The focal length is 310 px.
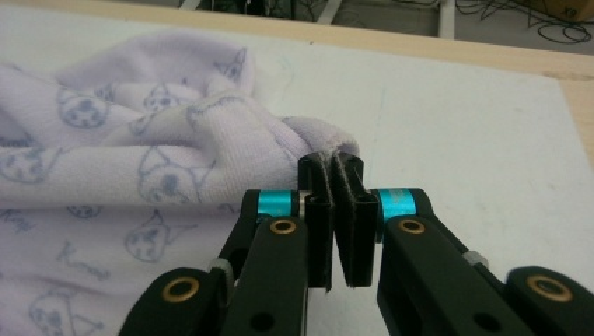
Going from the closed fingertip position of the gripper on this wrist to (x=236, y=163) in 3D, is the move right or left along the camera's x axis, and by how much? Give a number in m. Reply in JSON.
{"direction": "left", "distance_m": 0.031}

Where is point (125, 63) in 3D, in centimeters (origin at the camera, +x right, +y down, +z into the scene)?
(-12.2, -7.5, 21.6)

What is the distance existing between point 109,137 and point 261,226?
121 mm

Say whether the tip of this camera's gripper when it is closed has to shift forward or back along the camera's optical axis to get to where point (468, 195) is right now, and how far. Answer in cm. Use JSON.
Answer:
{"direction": "forward", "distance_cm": 5.4}

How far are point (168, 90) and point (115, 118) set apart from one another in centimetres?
4.7

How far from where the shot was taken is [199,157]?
123mm

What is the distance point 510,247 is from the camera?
0.483ft

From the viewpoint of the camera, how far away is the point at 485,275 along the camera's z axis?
0.200 feet

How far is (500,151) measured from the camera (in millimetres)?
185

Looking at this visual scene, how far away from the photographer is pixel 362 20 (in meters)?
1.595

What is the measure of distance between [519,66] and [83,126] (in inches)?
13.41

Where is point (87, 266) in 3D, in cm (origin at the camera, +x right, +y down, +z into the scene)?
(-8.4, 3.9, 12.1)

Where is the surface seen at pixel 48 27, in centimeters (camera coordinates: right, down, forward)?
(-25.4, -14.5, 30.9)

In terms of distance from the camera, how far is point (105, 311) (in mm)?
110

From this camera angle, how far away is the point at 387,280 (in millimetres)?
72

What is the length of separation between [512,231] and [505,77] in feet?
0.457

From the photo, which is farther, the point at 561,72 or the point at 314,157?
the point at 561,72

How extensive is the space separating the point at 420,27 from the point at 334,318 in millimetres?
1715

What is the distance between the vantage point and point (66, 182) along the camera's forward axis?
4.72 inches

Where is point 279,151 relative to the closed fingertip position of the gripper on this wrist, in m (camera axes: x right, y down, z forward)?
(-0.015, -0.014, 0.000)

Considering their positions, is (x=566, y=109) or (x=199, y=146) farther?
(x=566, y=109)

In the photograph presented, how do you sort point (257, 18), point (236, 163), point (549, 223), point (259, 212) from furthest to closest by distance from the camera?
1. point (257, 18)
2. point (549, 223)
3. point (236, 163)
4. point (259, 212)

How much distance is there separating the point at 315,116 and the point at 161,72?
11.7cm

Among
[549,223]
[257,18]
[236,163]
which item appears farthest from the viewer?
[257,18]

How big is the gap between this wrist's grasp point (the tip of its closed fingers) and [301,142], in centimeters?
2.0

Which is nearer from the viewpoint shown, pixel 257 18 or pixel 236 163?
pixel 236 163

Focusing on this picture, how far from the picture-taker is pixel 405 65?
243 mm
